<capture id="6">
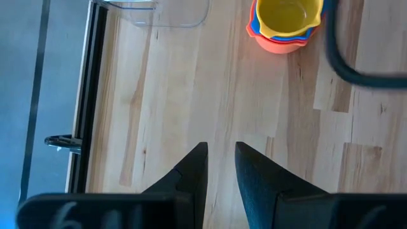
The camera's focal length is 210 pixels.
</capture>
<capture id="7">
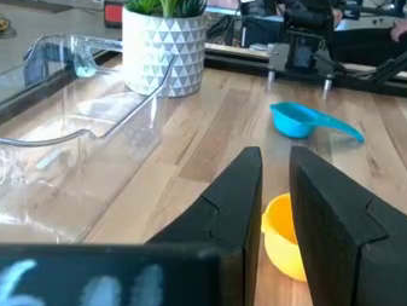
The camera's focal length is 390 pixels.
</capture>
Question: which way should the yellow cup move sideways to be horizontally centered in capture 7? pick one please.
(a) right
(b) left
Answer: (b)

